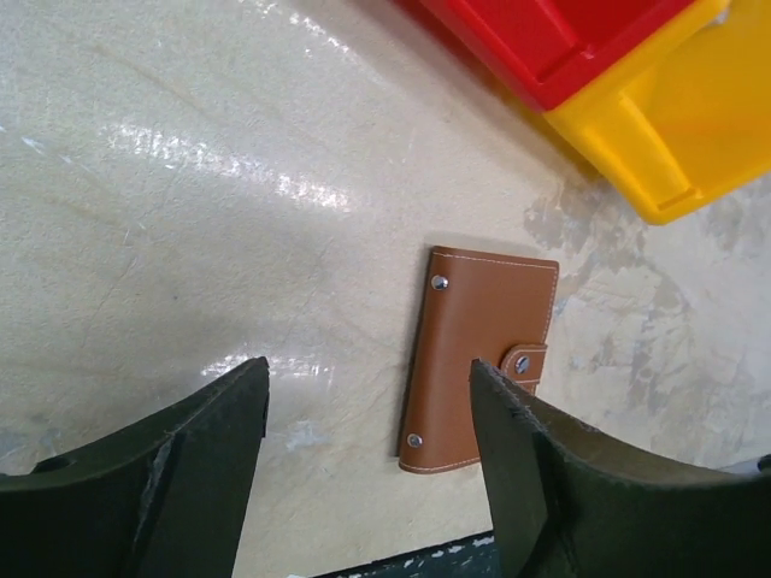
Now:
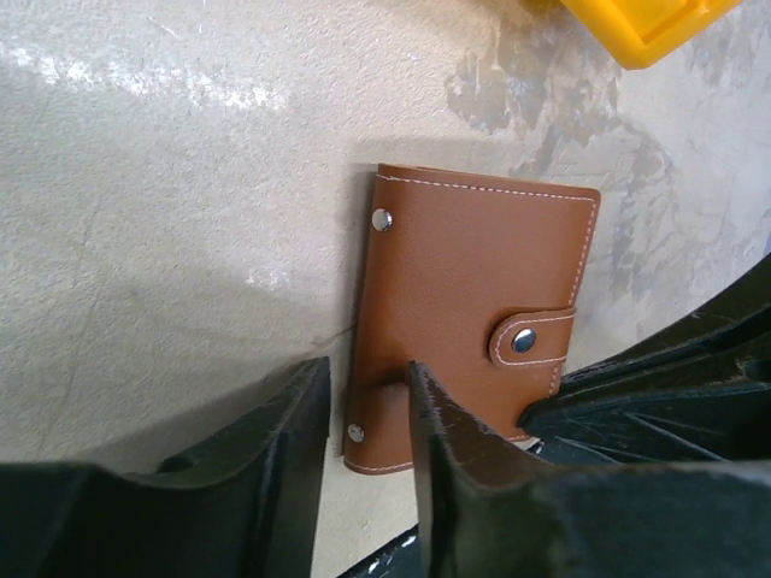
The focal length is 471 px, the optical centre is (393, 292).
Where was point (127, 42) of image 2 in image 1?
[370, 162]
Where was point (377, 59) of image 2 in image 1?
[487, 191]
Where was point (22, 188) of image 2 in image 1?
[306, 222]
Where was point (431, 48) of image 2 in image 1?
[519, 190]
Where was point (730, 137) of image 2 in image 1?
[744, 296]
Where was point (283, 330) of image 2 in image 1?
[398, 343]
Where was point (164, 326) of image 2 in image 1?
[339, 317]
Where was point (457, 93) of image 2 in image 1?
[531, 219]
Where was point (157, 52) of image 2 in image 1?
[381, 168]
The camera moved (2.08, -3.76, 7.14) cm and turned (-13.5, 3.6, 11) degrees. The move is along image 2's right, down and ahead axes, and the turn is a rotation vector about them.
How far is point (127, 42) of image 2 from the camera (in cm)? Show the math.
Same point in image 1: (370, 162)
Lens distortion: small
Corrected for the turn = (370, 162) rotated by (13.5, -3.6, -11) degrees = (298, 42)
Disparity in x = 298 − 127 = 171 px
Pixels from centre = 298 − 393 = -95 px
Depth = (focal length × move right − pixels from centre × move ahead) ÷ disparity = (471 × 2.08 − (-95) × 7.14) ÷ 171 = (979.68 − (-678.3)) ÷ 171 = 1657.98 ÷ 171 = 9.7 cm
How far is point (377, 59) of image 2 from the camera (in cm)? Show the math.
Same point in image 1: (487, 191)
Lens distortion: small
Corrected for the turn = (487, 191) rotated by (13.5, -3.6, -11) degrees = (430, 53)
Disparity in x = 430 − 377 = 53 px
Pixels from centre = 430 − 393 = 37 px
Depth = (focal length × move right − pixels from centre × move ahead) ÷ disparity = (471 × 2.08 − 37 × 7.14) ÷ 53 = (979.68 − 264.18) ÷ 53 = 715.5 ÷ 53 = 13.5 cm
